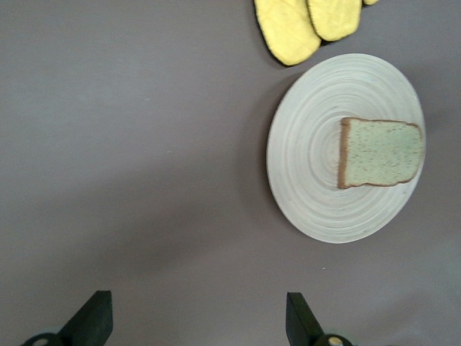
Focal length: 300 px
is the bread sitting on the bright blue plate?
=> the bread is on a plate, but the plate is off-white, not bright blue.
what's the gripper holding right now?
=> nothing, its two black fingers are apart and empty.
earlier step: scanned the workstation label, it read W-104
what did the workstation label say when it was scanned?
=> the workstation label read W-104.
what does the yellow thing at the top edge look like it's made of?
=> soft, fuzzy fabric
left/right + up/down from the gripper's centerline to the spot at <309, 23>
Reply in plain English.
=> About 0.14 metres right and 0.28 metres up.
